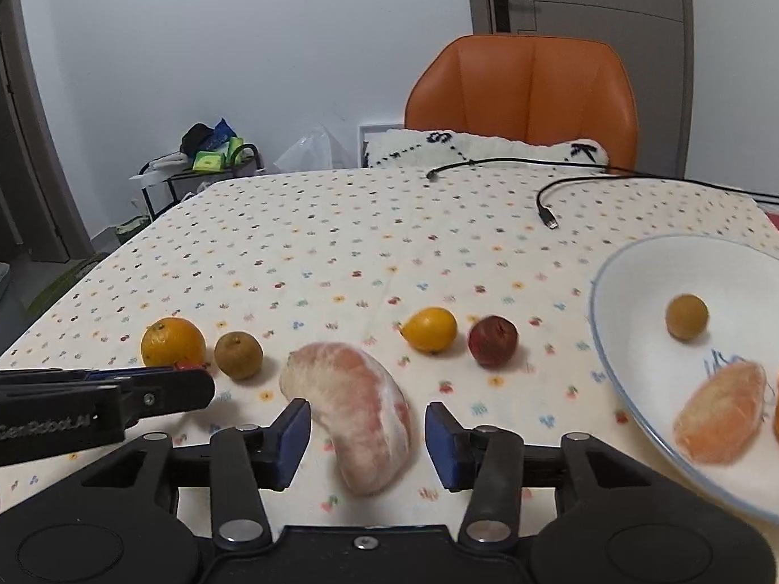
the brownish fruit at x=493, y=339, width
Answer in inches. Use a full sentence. The span of the brownish fruit at x=493, y=339 from edge to edge is 1.0 in.
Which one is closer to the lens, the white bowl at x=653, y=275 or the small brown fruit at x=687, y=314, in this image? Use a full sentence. Weighing the white bowl at x=653, y=275 against the small brown fruit at x=687, y=314 for camera distance, the nearer is the small brown fruit.
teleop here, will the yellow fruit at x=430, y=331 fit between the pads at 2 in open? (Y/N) Y
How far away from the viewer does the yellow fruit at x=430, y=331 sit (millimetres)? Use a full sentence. The yellow fruit at x=430, y=331 lies at roughly 220 mm from the camera.
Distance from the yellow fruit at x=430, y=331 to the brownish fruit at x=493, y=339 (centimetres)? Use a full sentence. The Euclidean distance from the brownish fruit at x=493, y=339 to the yellow fruit at x=430, y=331 measures 3.4 cm.
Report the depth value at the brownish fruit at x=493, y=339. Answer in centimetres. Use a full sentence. The brownish fruit at x=493, y=339 sits 20.3 cm from the camera.
